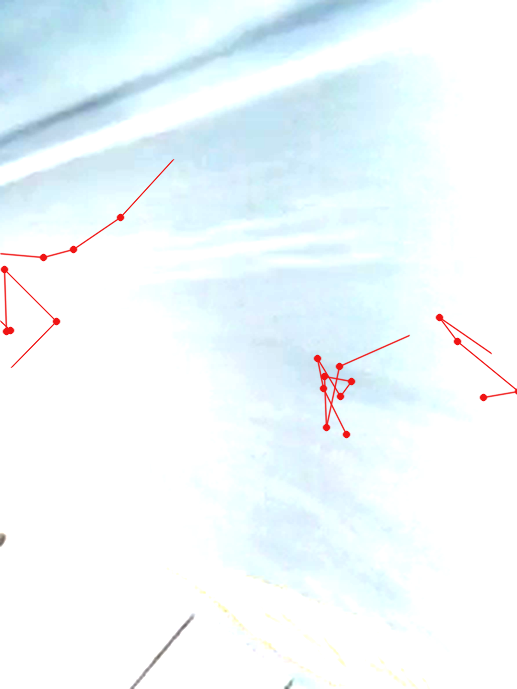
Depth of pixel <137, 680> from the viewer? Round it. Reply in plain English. About 32 cm from the camera.
